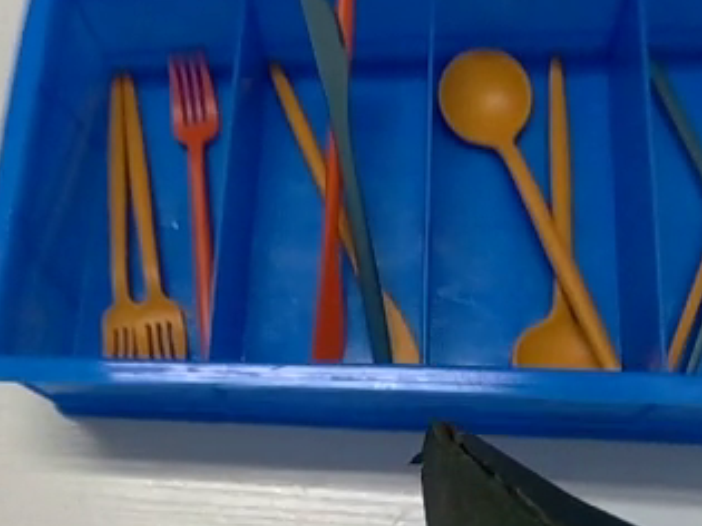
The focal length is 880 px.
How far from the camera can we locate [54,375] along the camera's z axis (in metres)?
0.31

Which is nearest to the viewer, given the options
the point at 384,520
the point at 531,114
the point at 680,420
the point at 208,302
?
the point at 680,420

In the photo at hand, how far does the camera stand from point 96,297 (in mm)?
407

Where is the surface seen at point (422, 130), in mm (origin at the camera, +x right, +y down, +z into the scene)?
(32, -62, 428)

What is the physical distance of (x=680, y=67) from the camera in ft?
1.42

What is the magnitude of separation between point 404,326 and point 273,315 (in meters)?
0.06

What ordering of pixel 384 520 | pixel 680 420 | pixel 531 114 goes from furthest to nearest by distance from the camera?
pixel 531 114 > pixel 384 520 > pixel 680 420

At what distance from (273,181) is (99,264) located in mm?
93

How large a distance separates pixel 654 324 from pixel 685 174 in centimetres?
9.9

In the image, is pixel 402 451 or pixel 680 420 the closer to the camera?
pixel 680 420

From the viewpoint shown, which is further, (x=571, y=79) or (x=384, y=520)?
(x=571, y=79)

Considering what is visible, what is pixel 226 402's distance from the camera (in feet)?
1.17

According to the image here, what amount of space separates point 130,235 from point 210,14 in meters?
0.11

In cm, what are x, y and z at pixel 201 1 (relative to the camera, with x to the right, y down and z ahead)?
(-6.8, -11.9, 40.2)

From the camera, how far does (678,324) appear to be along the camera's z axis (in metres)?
0.38

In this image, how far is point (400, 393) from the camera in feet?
0.99

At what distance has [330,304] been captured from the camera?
0.38 metres

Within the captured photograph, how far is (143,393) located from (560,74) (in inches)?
9.51

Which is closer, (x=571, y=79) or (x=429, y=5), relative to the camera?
(x=429, y=5)

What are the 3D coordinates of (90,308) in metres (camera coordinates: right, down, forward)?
(-0.124, 0.021, 0.404)

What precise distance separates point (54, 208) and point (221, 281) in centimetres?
8.3

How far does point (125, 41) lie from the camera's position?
16.87 inches

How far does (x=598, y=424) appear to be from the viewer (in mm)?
356
